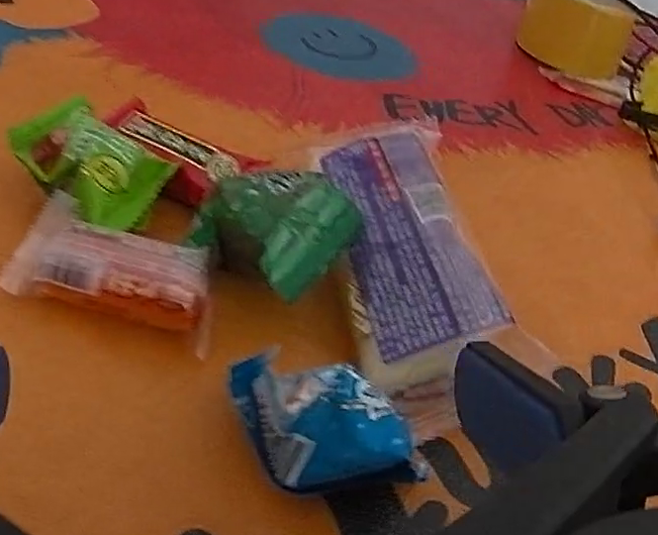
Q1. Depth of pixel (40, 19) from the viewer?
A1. 358 millimetres

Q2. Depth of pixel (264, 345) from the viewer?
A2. 228 millimetres

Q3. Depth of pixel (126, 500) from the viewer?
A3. 175 millimetres

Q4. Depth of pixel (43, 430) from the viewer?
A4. 184 millimetres

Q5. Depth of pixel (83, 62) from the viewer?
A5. 333 millimetres

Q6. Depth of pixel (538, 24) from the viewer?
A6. 472 millimetres

